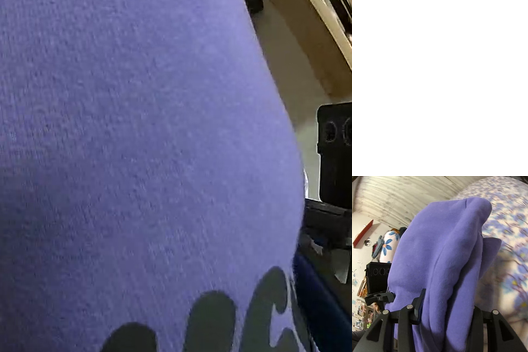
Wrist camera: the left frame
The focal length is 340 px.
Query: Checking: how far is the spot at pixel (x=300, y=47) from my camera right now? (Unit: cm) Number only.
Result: 115.3
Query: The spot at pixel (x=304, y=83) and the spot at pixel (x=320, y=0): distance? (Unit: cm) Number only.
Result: 38.1
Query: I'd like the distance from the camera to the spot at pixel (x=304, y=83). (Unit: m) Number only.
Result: 1.208
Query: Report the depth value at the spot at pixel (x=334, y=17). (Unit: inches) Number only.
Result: 35.4
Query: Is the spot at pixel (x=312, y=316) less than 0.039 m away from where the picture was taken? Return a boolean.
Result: false
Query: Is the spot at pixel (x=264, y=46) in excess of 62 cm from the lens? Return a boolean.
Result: true
